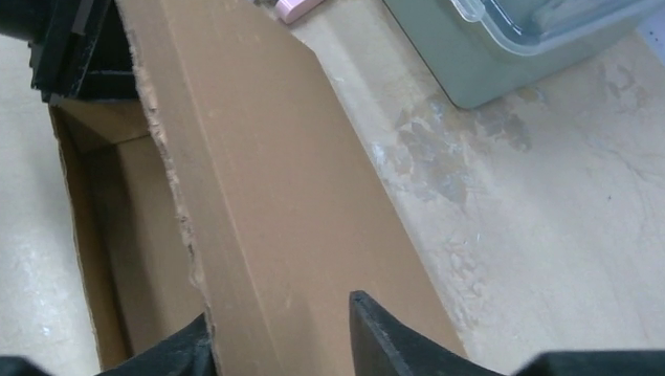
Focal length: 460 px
**Question:** Check the photo: how much farther is the surface at (x=17, y=214) than the surface at (x=5, y=15), in millimetres?
**Answer:** 113 mm

**Question:** Where along the depth axis is the surface at (x=561, y=167), counting from the camera, in millimetres?
**Answer:** 417 mm

**Question:** Please tell me the depth of the surface at (x=90, y=198) as seen from the camera. Use millimetres.
**Answer:** 337 mm

**Question:** Report the depth value at the surface at (x=475, y=312). Use millimetres.
**Answer:** 360 mm

**Question:** Using depth, how far is the surface at (x=5, y=15) from the surface at (x=561, y=167), in millimetres?
**Answer:** 425 mm

**Question:** How far into the scene is the surface at (x=297, y=22), counting from the camera, in millimetres?
**Answer:** 436 mm

**Question:** Let me check the distance from the surface at (x=514, y=141) to the surface at (x=17, y=214). Use millimetres.
**Answer:** 424 mm

